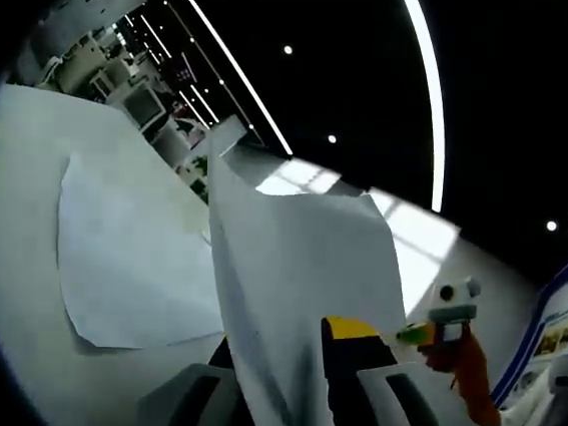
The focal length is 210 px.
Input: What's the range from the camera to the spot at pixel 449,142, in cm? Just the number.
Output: 187.4
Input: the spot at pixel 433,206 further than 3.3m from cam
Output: No
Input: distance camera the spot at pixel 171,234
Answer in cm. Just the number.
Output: 29.8
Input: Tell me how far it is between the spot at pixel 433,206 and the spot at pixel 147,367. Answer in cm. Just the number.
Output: 289.9
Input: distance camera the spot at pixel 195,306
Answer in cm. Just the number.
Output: 19.0
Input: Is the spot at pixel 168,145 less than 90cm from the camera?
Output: No
